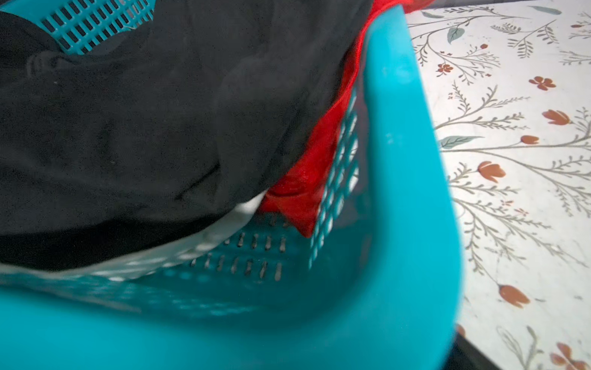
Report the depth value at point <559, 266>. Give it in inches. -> 5.6 inches
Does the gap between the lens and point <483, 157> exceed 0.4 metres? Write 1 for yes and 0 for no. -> 0
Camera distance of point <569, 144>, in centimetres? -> 18.3 centimetres
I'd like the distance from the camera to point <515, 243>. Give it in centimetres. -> 15.0 centimetres
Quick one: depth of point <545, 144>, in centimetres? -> 18.4 centimetres
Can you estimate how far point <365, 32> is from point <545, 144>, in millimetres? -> 177 millimetres
